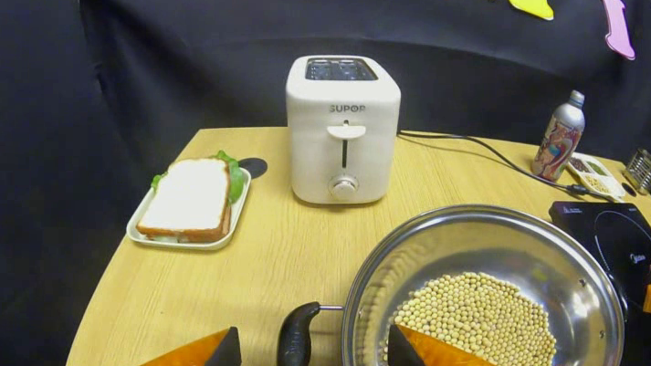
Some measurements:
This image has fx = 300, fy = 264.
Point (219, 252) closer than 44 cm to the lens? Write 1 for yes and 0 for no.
1
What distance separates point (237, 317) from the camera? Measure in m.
0.217 m.
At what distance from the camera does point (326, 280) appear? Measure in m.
That's 0.257 m.
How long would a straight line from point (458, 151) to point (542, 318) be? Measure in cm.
That's roughly 35.4 cm.
